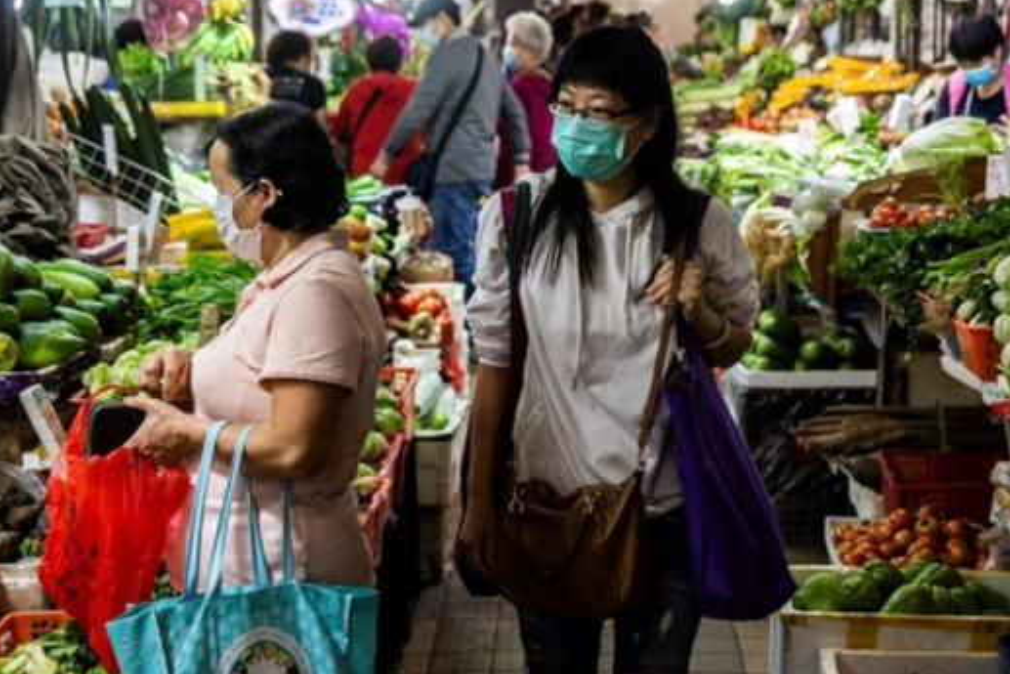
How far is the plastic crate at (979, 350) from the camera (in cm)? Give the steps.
Edge pixels: (973, 324), (988, 382)
Physical size ≈ 16.7 cm
Size in pixels = √((988 - 973)² + (382 - 324)²) = 60 px
Focal length ≈ 1670 px
Depth = focal length × physical size / size in pixels = 1670 × 16.7 / 60 = 464.8 cm
